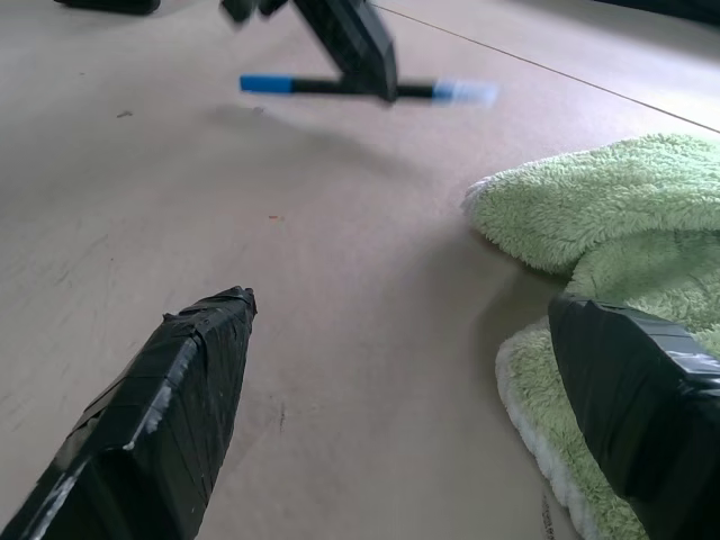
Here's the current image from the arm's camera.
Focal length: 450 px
Along the camera's viewing axis, point (603, 271) is 14.6 cm out.
The estimated depth of point (538, 50) from the camera is 28.4 cm.
Measured in 3D, the distance from point (690, 270) to point (538, 50) is 20.7 cm.
Looking at point (179, 114) and point (690, 270), the one further back is point (179, 114).
Looking through the camera, point (438, 430) is about 15.0 cm away.
The distance between the lens and point (518, 146) is 22.7 cm.
The distance from the camera to point (385, 169) is 21.5 cm.
